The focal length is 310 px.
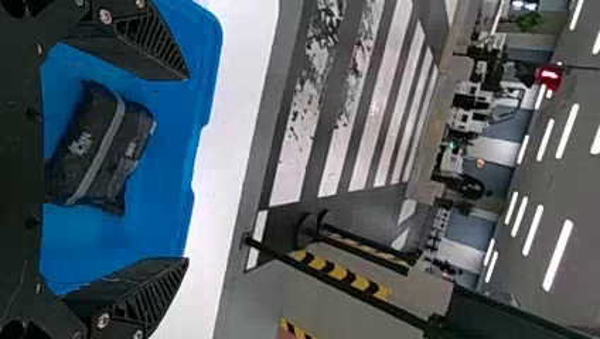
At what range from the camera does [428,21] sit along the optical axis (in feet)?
14.13

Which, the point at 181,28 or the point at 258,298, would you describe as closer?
the point at 181,28

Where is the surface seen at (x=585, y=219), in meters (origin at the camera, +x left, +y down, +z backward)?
(-4.151, 0.751, -4.426)

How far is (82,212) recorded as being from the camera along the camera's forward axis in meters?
0.34

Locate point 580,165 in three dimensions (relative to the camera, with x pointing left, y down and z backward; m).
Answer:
(-4.819, -0.041, -5.213)

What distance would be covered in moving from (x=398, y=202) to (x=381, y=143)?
235.5 centimetres

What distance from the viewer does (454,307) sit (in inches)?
55.65

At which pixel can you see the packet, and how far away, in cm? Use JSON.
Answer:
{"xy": [99, 151], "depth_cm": 29.5}

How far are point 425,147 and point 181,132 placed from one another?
22.869 ft

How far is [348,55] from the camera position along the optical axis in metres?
2.47

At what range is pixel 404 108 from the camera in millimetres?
4423

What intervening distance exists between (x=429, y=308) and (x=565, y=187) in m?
5.30

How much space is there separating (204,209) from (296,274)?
7.485 feet

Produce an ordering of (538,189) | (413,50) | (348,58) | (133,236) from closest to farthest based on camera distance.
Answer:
(133,236) → (348,58) → (413,50) → (538,189)

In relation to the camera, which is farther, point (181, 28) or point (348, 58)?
point (348, 58)

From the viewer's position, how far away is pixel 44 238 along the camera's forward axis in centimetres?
31.1

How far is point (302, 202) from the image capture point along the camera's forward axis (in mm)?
2473

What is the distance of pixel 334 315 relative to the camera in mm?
2436
